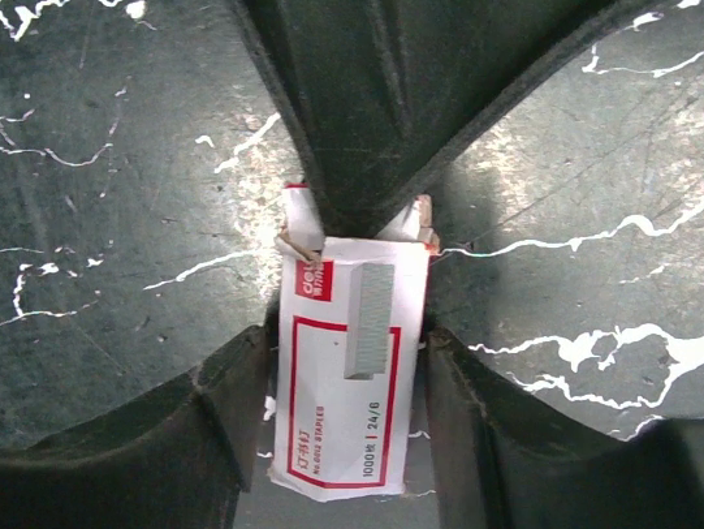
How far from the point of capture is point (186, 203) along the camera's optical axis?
0.151m

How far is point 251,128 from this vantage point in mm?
145

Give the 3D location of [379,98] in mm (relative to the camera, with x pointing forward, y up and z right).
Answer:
(103, 30, 5)

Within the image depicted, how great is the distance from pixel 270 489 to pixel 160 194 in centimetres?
9.1

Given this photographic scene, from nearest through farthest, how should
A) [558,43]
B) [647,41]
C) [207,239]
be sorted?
[558,43]
[647,41]
[207,239]

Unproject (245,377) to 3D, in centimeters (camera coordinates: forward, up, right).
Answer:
(12.4, -2.5, -2.3)

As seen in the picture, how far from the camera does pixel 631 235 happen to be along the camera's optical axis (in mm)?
140

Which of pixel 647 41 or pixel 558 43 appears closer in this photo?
pixel 558 43

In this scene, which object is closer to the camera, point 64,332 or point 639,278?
point 639,278

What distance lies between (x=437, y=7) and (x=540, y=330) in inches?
3.54

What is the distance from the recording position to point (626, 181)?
5.42 inches

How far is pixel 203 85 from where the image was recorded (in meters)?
0.144

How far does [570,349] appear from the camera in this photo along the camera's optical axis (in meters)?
0.149

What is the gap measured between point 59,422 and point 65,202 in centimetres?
6.7

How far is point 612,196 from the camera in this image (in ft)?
0.456

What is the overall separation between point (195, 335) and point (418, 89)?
0.314 ft

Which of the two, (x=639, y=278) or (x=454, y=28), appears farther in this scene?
(x=639, y=278)

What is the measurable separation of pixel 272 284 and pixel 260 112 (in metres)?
0.045

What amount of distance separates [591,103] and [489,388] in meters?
0.079

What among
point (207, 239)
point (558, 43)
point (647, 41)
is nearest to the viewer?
point (558, 43)

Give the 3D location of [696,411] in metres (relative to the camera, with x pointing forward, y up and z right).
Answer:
(0.149, -0.040, 0.094)

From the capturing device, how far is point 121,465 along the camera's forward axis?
0.064 metres

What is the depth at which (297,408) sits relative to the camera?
14.0 cm
